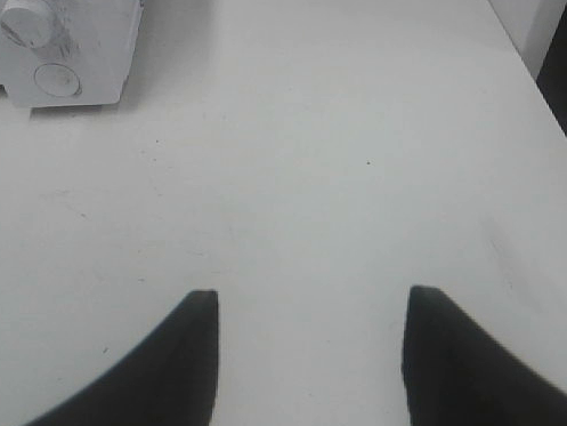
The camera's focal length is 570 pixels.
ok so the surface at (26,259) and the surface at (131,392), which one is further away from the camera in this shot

surface at (26,259)

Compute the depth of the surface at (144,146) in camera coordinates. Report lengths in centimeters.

50.3

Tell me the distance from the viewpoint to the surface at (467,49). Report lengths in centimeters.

58.6

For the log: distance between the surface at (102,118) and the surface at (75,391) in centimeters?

25.5

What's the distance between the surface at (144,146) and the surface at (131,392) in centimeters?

44.2

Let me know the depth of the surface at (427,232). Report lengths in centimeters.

43.7

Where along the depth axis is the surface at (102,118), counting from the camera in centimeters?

52.8

